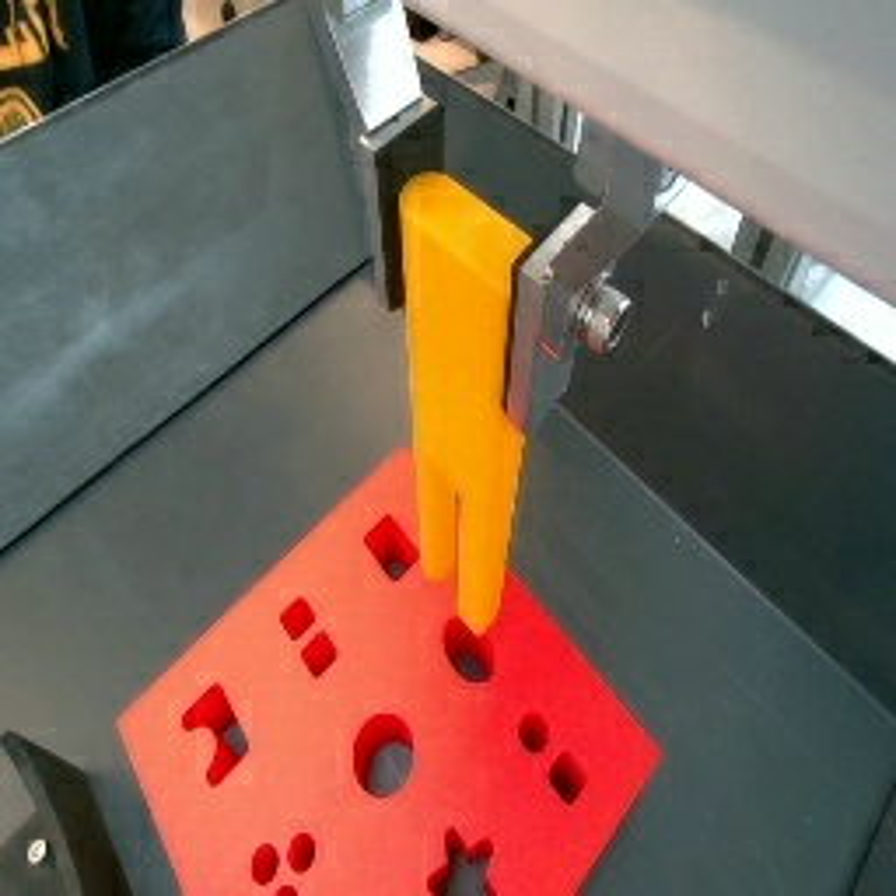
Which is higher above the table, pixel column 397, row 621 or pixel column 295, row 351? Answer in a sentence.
The one that's higher is pixel column 397, row 621.

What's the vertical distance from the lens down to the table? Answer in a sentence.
The lens's height over the table is 379 millimetres.

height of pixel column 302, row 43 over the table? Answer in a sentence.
Pixel column 302, row 43 is 124 millimetres above the table.

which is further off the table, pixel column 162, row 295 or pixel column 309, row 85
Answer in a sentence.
The one that's higher is pixel column 309, row 85.

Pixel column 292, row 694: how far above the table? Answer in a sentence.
Measured up from the table, pixel column 292, row 694 is at 49 millimetres.

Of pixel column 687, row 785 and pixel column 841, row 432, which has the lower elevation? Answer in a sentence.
Of pixel column 687, row 785 and pixel column 841, row 432, pixel column 687, row 785 is lower.

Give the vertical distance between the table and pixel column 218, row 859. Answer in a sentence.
Pixel column 218, row 859 is 50 millimetres above the table.

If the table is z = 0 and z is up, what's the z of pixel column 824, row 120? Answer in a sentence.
Pixel column 824, row 120 is 346 millimetres above the table.

